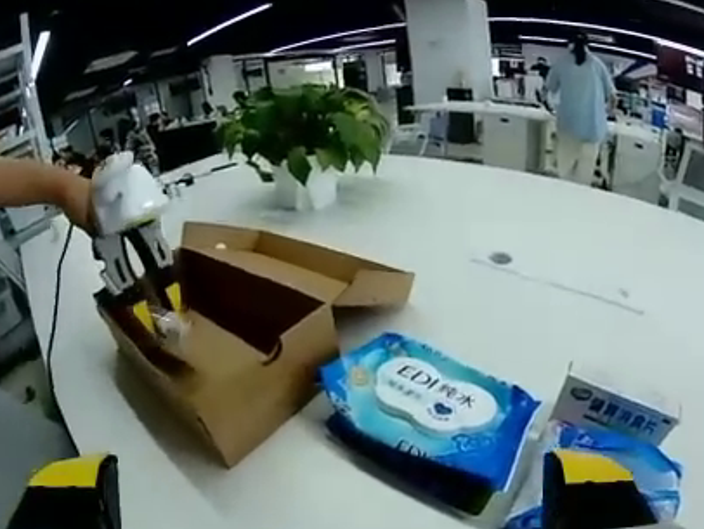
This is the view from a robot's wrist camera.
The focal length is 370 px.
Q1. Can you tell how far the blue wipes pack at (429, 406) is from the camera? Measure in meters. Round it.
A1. The camera is 0.27 meters from the blue wipes pack at (429, 406).

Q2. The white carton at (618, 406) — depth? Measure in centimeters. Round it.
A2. I'd say 22 centimeters.

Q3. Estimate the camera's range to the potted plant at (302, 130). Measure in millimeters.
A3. Approximately 698 millimeters.

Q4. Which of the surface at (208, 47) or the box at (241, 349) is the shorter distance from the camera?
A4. The box at (241, 349), it seems.

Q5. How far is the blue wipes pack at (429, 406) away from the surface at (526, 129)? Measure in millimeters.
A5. Around 3131 millimeters.

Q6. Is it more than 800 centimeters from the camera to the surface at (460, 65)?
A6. no

